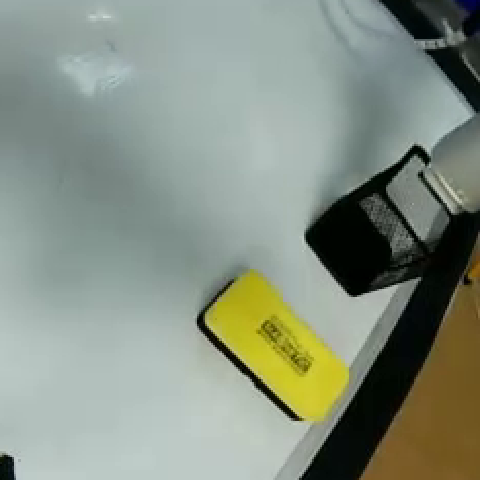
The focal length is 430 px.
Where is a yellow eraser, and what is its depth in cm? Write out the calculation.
Pixel: (247, 321)
Opposite edges: (250, 377), (302, 325)
Size in the image = √((302 - 250)² + (377 - 325)²) = 74 px
Actual size ≈ 5.1 cm
Depth = focal length × actual size / size in the image = 430 × 5.1 / 74 = 29.6 cm
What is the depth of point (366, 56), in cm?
47.8
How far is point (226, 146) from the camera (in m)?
0.341
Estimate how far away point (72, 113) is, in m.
0.285
